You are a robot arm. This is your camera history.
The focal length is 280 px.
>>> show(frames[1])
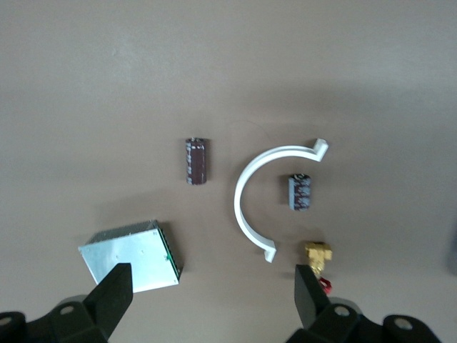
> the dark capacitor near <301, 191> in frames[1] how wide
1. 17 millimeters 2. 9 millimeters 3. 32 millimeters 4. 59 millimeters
3. 32 millimeters
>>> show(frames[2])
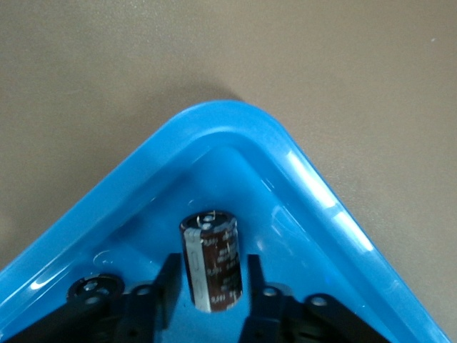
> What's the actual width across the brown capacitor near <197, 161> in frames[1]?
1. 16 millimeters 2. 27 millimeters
2. 27 millimeters
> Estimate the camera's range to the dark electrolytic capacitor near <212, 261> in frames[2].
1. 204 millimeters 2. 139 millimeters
2. 139 millimeters
